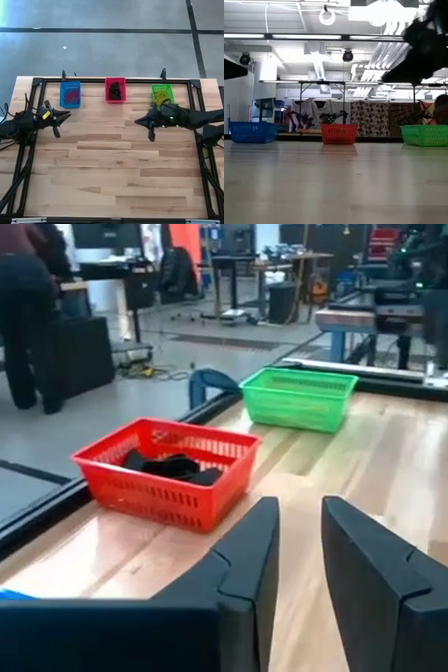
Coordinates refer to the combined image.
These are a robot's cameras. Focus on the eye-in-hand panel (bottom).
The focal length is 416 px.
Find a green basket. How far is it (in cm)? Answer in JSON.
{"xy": [296, 403], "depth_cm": 56.2}
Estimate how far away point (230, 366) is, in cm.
409.4
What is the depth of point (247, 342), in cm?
504.8
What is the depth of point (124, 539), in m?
0.361
